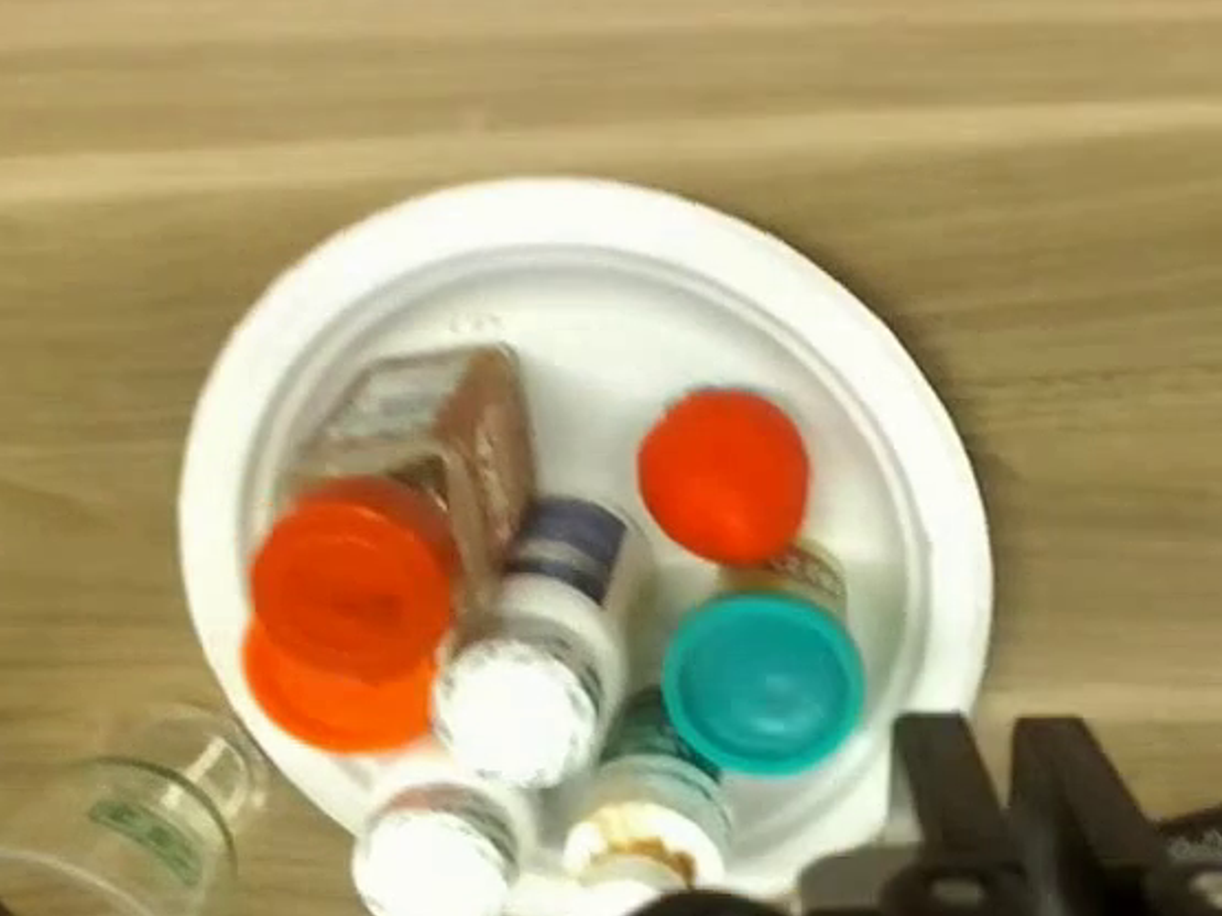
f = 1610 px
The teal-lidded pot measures 5 cm across.
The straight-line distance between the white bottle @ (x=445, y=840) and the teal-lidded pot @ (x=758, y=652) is 9 cm.
